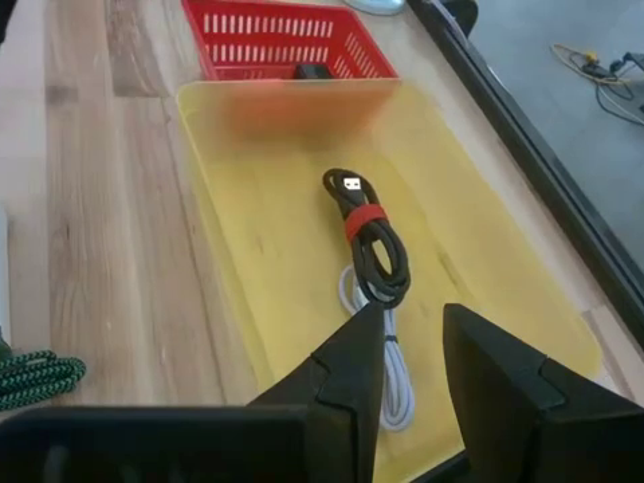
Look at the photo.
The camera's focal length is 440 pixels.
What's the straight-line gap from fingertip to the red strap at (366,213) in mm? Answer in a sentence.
That's about 188 millimetres.

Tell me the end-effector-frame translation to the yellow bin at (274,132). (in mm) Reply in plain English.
88 millimetres to the left, 19 millimetres up and 249 millimetres forward, relative to the hand.

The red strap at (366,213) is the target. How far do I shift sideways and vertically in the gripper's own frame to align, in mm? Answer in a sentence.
Aligning the claw with the red strap at (366,213) in the gripper's frame takes 16 millimetres to the left and 28 millimetres down.

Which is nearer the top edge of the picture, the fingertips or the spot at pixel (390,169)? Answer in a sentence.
The spot at pixel (390,169) is nearer the top of the picture than the fingertips.

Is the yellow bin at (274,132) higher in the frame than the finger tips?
Yes.

